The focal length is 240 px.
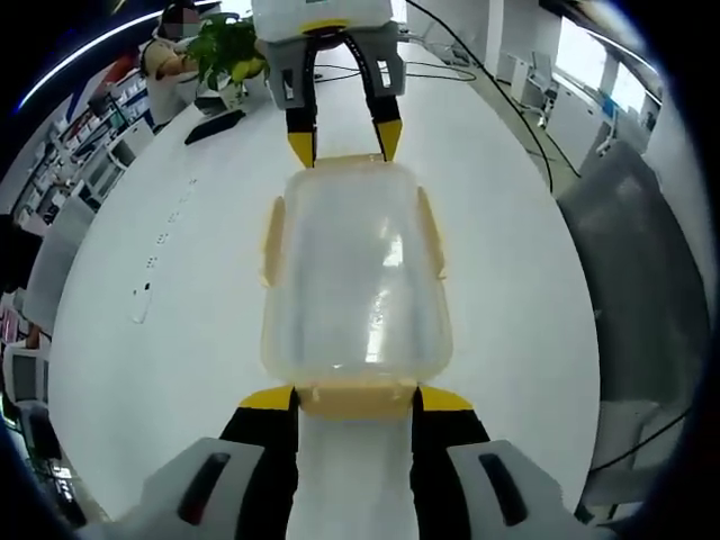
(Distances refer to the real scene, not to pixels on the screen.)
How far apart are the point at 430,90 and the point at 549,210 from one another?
16.77 inches

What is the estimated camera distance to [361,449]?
0.15 m

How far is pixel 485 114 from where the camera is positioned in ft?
1.22

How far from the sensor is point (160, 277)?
0.24 meters

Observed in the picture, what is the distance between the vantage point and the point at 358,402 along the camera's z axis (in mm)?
102

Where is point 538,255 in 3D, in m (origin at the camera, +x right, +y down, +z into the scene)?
(0.208, -0.026, 0.214)

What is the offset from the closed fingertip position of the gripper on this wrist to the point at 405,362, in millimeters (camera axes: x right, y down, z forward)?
(35, 6, 25)

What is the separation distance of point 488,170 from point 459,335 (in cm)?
24.6

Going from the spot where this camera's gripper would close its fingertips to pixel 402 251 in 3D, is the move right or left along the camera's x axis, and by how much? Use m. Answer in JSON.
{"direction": "right", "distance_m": 0.037}

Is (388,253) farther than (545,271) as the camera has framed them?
No

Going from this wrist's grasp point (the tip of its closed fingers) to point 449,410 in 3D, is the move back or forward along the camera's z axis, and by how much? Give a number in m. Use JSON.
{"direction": "back", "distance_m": 0.043}

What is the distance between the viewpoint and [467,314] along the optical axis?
195 mm

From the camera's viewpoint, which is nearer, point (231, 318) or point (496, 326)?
point (496, 326)

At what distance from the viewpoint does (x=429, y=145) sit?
1.014 ft

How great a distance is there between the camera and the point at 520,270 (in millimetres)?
209

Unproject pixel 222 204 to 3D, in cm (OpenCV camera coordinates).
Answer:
(-19.1, -10.5, 28.9)

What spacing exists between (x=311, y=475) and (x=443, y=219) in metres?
0.28

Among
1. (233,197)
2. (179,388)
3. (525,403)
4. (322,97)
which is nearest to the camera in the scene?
(525,403)

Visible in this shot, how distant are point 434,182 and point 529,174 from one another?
0.18 m

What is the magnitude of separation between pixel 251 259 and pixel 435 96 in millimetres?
534

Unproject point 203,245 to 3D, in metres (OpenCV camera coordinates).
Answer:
(-0.197, -0.042, 0.258)

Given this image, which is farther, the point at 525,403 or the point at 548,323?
the point at 548,323

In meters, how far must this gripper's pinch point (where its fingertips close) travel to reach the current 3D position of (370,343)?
0.03

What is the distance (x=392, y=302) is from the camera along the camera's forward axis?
6.50 inches

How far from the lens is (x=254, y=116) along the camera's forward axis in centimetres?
43.2

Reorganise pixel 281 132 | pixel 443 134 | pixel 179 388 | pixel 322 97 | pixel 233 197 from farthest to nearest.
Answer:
1. pixel 322 97
2. pixel 281 132
3. pixel 443 134
4. pixel 233 197
5. pixel 179 388

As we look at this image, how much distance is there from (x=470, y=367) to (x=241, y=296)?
22.5 cm
